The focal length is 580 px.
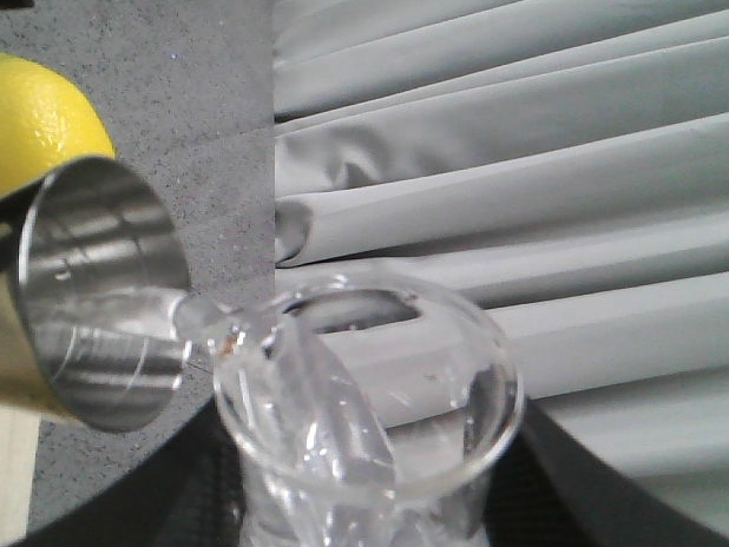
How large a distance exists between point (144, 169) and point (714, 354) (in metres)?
0.51

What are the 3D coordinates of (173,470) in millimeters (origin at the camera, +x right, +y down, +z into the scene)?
(-26, 27, 80)

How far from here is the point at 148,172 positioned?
0.46 metres

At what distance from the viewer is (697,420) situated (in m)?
0.49

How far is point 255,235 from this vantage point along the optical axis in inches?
25.06

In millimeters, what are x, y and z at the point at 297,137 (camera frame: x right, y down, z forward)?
(-85, -175, 737)

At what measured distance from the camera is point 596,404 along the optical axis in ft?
1.77

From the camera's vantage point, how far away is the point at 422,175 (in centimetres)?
69.9

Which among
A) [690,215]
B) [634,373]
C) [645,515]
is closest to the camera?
[645,515]

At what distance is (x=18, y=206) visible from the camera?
81mm

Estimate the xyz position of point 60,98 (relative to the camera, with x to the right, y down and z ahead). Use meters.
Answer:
(-0.136, -0.078, 0.261)

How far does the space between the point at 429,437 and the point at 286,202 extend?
60.8cm

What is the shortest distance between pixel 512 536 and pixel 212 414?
0.05m

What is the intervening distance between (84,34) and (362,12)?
45.0 centimetres

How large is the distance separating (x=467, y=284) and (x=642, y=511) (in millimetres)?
518

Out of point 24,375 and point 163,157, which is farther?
point 163,157

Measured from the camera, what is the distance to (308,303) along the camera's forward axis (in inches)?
4.36

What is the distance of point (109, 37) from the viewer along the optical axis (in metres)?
0.44

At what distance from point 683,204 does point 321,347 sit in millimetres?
592

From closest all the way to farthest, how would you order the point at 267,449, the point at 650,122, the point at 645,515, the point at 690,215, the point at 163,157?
the point at 645,515 < the point at 267,449 < the point at 163,157 < the point at 690,215 < the point at 650,122

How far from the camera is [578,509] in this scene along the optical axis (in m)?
0.07

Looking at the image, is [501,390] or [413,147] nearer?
[501,390]

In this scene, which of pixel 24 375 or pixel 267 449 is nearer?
pixel 24 375
